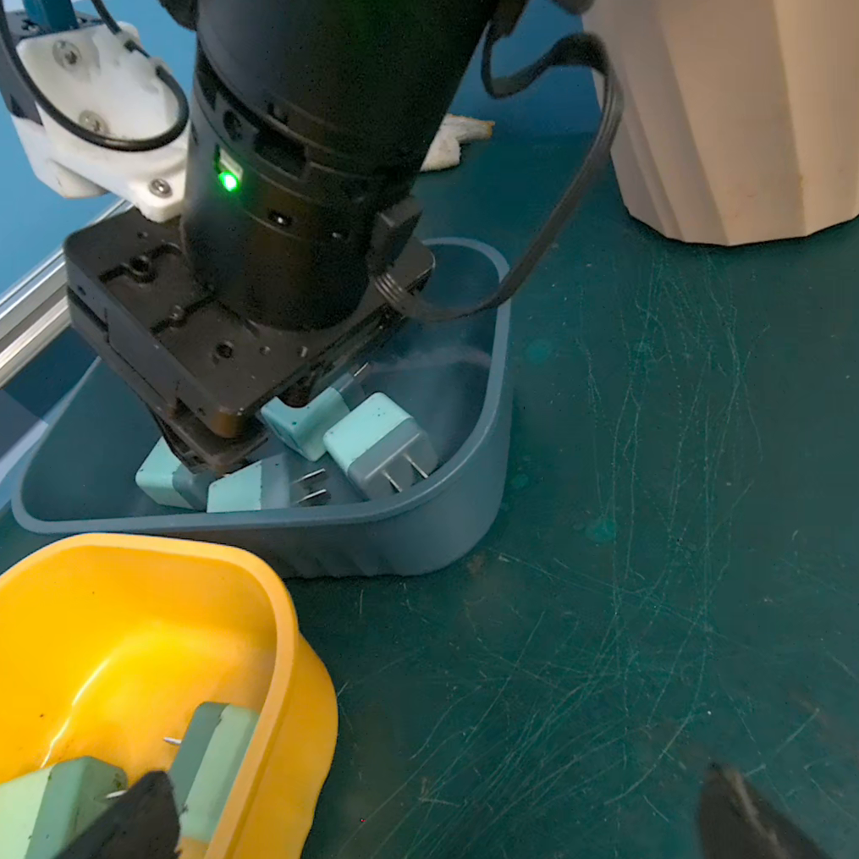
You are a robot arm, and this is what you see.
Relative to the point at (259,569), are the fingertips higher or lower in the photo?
The fingertips are lower in the photo.
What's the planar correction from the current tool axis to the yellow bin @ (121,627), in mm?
Go 138 millimeters left and 93 millimeters down.
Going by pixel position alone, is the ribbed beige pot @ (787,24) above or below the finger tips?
The ribbed beige pot @ (787,24) appears above the finger tips in the shot.
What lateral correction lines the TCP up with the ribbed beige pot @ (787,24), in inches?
5.3 inches right, approximately.
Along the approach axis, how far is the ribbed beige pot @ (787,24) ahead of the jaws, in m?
I'd say 0.198 meters.
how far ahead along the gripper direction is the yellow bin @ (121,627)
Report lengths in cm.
About 12.6 centimeters.
